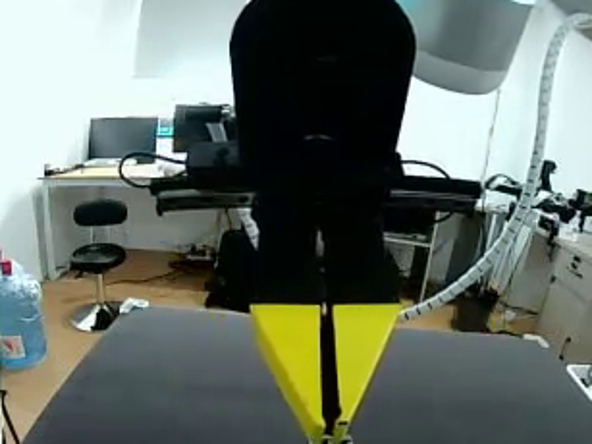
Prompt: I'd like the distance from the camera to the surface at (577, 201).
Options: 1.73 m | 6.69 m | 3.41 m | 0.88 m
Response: 1.73 m

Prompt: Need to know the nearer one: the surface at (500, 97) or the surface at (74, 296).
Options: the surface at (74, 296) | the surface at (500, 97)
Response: the surface at (74, 296)

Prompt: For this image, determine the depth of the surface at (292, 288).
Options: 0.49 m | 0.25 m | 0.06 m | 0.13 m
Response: 0.13 m

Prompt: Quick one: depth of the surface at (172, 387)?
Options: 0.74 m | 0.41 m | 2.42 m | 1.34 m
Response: 0.41 m

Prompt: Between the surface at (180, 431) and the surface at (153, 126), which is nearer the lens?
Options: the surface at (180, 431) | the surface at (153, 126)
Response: the surface at (180, 431)

